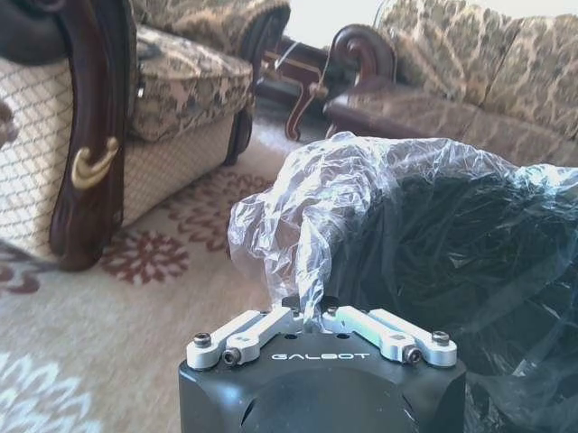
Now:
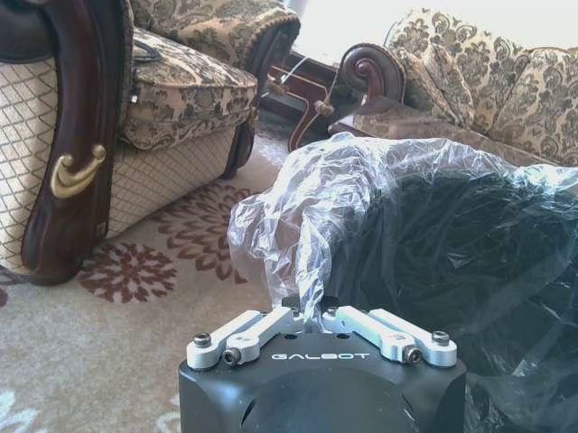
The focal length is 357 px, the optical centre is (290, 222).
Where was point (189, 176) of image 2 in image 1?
[193, 164]
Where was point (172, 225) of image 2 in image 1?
[181, 212]
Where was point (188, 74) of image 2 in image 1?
[187, 66]
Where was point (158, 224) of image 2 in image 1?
[168, 211]
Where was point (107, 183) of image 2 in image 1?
[120, 174]
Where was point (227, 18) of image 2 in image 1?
[219, 8]
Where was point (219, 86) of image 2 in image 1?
[217, 75]
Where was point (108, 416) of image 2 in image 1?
[142, 380]
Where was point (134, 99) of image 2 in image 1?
[140, 93]
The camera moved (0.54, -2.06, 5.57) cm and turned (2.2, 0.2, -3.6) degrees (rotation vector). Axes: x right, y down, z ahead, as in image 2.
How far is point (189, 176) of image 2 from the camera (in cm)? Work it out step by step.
In image 1: (193, 164)
Lens distortion: small
Corrected for the turn = (193, 164) rotated by (-2.2, -0.2, 3.6) degrees = (196, 172)
Disparity in x = 196 - 189 = 7 px, too small to triangulate
Depth ~ 109.7 cm
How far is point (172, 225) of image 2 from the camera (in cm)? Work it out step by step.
In image 1: (181, 212)
Lens distortion: small
Corrected for the turn = (181, 212) rotated by (-2.2, -0.2, 3.6) degrees = (180, 219)
Disparity in x = 180 - 172 = 8 px, too small to triangulate
Depth ~ 106.2 cm
